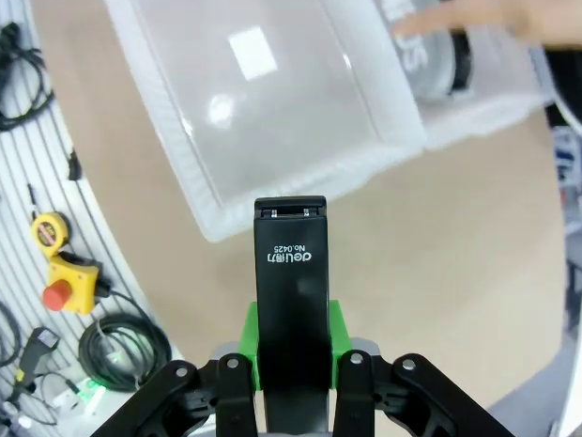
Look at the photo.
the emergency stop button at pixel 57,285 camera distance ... 402 millimetres
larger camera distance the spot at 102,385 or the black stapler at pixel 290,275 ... the spot at 102,385
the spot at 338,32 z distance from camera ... 325 millimetres
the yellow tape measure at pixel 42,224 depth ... 419 millimetres
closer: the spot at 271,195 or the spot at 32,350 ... the spot at 271,195
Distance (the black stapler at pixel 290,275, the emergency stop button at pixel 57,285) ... 445 millimetres
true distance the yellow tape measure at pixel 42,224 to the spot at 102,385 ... 294 millimetres
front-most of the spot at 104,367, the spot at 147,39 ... the spot at 147,39
